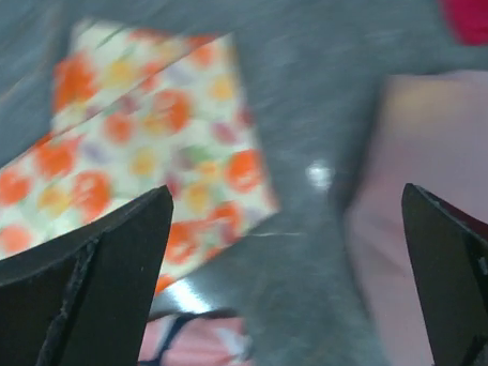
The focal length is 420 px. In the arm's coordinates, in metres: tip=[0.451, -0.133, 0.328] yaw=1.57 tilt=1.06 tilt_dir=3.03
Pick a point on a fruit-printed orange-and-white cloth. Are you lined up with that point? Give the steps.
Fruit-printed orange-and-white cloth: at (151, 113)
Going straight down, the gripper lands at: (232, 208)
Offset right in the image ≈ -0.081 m
Offset up in the image ≈ 0.089 m
Image right, in the arm's axes = (cos(yaw), sin(yaw)) = (cos(1.57), sin(1.57)) = (0.001, 1.000)
Image up, in the arm's axes = (-sin(yaw), cos(yaw)) = (-1.000, 0.001)
Move = offset right × image right + offset up × image up = -0.081 × (0.001, 1.000) + 0.089 × (-1.000, 0.001) = (-0.089, -0.081) m
Target = tip + move = (0.451, -0.133) + (-0.089, -0.081) = (0.362, -0.214) m
Length of the move = √((-0.089)² + (-0.081)²) = 0.120 m
Lined up (within 0.02 m)? 0.120 ≥ 0.02, so no
